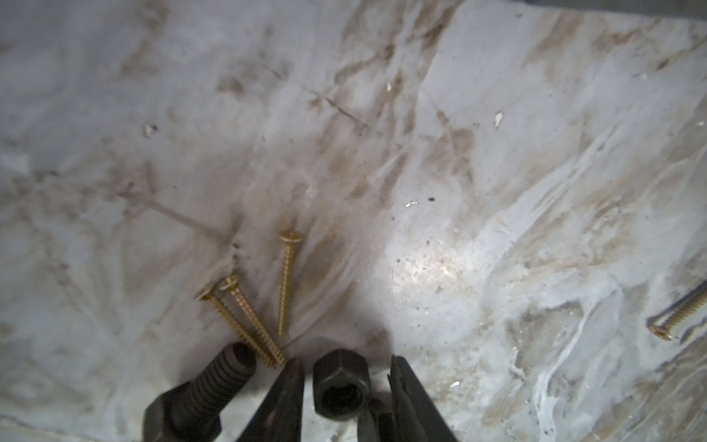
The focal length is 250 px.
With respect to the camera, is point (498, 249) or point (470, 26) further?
point (498, 249)

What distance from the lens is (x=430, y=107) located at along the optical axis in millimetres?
76

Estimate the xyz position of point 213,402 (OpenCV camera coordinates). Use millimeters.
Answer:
(-44, 52, 81)

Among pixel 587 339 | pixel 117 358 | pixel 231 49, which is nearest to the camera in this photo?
pixel 231 49

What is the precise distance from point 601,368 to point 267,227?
0.526ft

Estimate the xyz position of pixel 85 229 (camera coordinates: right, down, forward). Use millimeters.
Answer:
(-79, -1, 75)

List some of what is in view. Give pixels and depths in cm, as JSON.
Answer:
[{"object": "table", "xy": [459, 190], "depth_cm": 8.4}, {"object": "black bolt", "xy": [203, 390], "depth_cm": 8.1}, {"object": "black nut", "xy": [340, 386], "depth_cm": 9.4}]

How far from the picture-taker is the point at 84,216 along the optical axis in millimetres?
74

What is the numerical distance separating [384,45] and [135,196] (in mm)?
83

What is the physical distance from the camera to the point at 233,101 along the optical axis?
0.07 m

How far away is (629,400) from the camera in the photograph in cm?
12.5

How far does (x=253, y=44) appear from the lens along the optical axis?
0.219 feet

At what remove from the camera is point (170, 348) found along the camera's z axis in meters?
0.09

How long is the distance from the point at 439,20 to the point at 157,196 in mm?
94

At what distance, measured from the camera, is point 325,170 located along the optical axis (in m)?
0.08

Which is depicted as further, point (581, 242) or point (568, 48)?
point (581, 242)

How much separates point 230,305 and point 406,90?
0.09 meters

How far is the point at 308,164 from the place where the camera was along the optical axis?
77 mm
